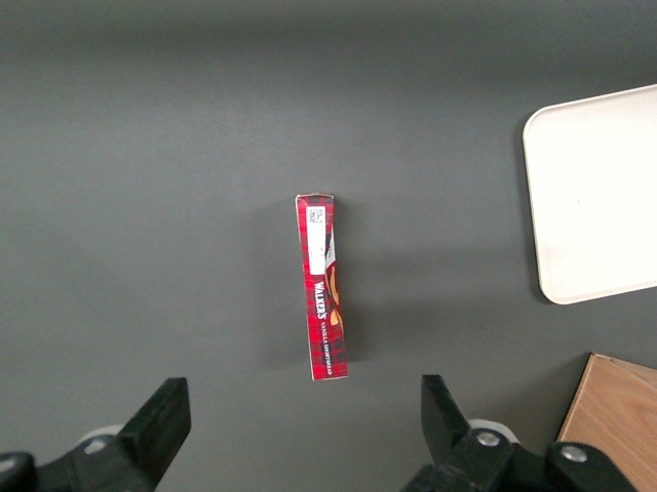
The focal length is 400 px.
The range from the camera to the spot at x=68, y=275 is 0.534 metres.
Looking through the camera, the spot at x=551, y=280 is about 0.546 metres away.
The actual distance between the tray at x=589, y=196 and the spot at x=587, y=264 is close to 0.094 metres.
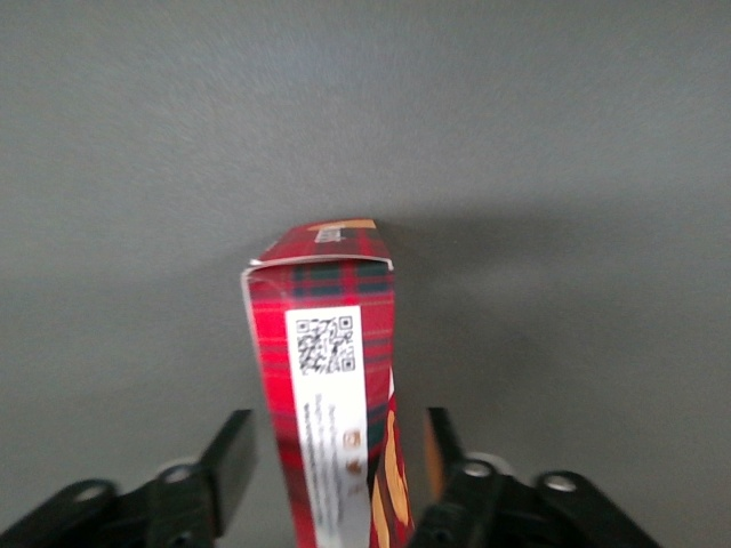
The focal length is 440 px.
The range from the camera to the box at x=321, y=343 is 0.115 metres.
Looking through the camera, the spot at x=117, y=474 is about 0.245 metres away.
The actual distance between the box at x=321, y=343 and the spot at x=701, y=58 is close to 0.219 metres.
